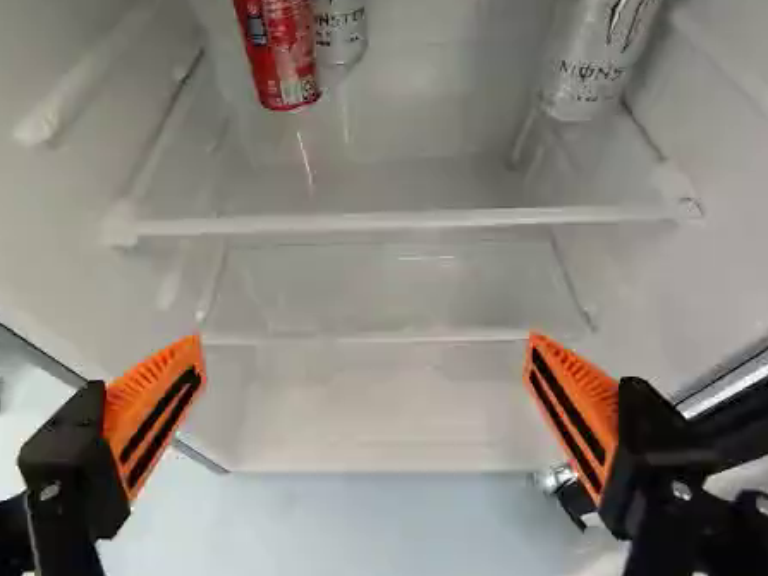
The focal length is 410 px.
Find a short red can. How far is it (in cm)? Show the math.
Position in the image: (277, 33)
Edge pixels: (242, 38), (315, 26)
Span in pixels = √((315 - 242)² + (38 - 26)²) = 74 px
Physical span ≈ 5.5 cm
Depth = focal length · physical span / span in pixels = 410 · 5.5 / 74 = 30.5 cm
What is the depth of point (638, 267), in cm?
32.8
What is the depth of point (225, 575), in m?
0.472
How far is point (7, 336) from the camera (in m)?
0.228
